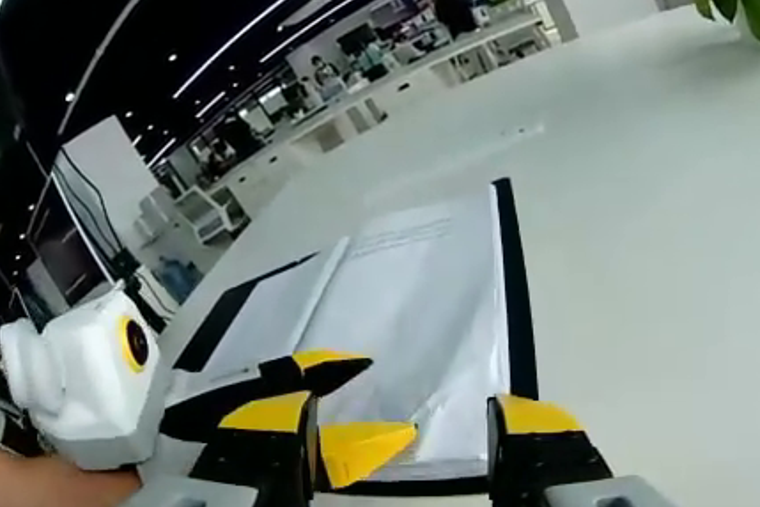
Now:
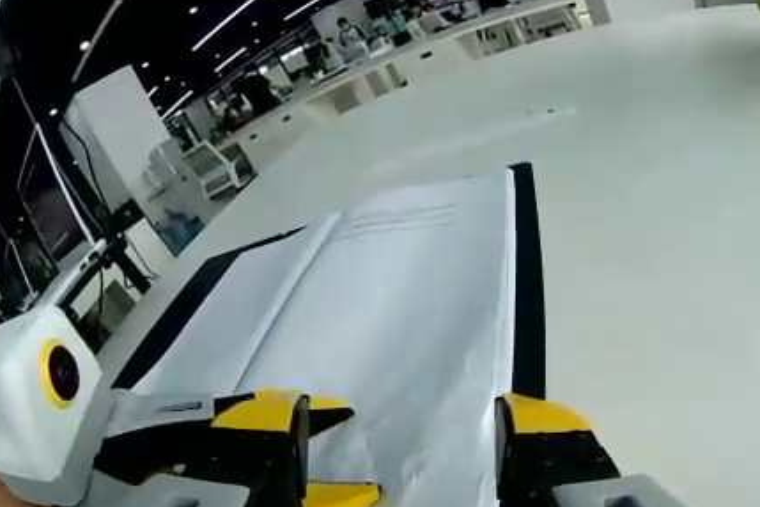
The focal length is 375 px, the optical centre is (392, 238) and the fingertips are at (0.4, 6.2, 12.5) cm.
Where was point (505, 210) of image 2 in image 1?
[491, 222]
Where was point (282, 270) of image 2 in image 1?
[302, 293]
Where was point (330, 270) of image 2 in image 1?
[345, 289]
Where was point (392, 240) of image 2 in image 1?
[396, 255]
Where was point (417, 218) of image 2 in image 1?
[415, 234]
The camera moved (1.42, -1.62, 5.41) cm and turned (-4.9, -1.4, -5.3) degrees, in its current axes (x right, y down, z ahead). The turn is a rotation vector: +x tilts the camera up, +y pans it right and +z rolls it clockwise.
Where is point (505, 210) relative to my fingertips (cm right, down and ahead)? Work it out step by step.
Same point in image 1: (491, 222)
Lens distortion: too large to triangulate
Estimated depth: about 27.2 cm
Right of the camera: about 8.5 cm
Down from the camera: about -2.2 cm
From the fingertips = (right, down, depth) - fingertips = (8.5, -2.2, 27.2) - (0.4, 6.2, 12.5) = (8.1, -8.4, 14.7) cm
If I closed now, would that point be between the fingertips? no
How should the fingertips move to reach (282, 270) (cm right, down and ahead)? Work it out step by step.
Same point in image 1: (302, 293)
Lens distortion: small
With the camera's turn undone = (302, 293) rotated by (4.9, 1.4, 5.3) degrees = (309, 252)
Disparity in x = 309 - 282 = 27 px
Pixels from centre = 309 - 392 = -83 px
Depth = (focal length * move right - pixels from centre * move ahead) / disparity = (375 * 1.42 - (-83) * 5.41) / 27 = (532.5 - (-449.03)) / 27 = 981.53 / 27 = 36.4 cm
Right of the camera: about -11.0 cm
Down from the camera: about 3.2 cm
From the fingertips = (right, down, depth) - fingertips = (-11.0, 3.2, 36.4) - (0.4, 6.2, 12.5) = (-11.4, -3.0, 23.9) cm
If I closed now, would that point be between the fingertips? no
